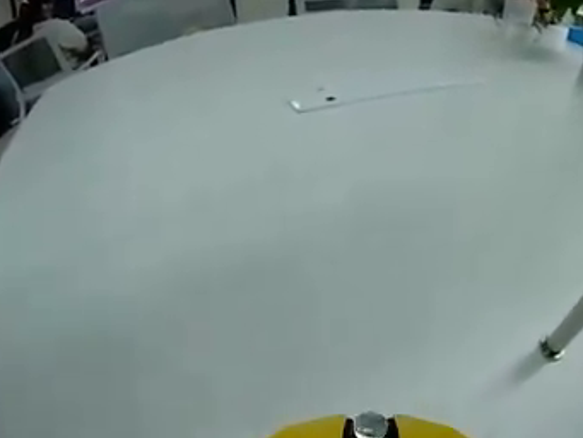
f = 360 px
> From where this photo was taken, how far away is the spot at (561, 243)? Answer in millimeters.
About 219 mm.
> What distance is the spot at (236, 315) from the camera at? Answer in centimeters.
About 20.8 cm.
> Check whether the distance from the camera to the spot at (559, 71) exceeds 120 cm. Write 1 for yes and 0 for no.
0
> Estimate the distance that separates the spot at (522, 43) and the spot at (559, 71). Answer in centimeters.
About 21.7 cm.
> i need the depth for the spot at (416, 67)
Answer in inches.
About 20.2 in.
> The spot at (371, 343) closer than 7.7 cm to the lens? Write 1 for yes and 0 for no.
0
